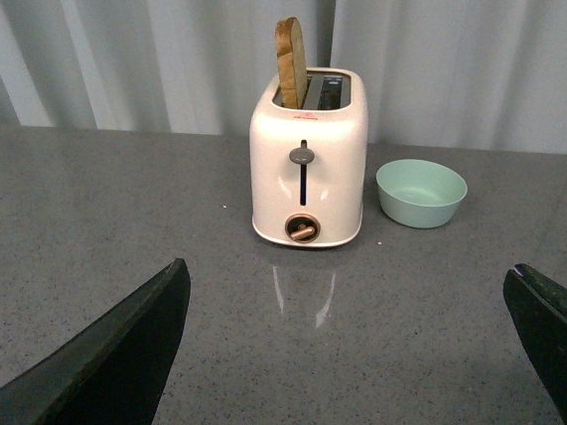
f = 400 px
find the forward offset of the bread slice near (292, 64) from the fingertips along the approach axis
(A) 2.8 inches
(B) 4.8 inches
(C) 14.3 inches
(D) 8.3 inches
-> (C)
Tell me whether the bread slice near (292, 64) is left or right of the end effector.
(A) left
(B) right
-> (A)
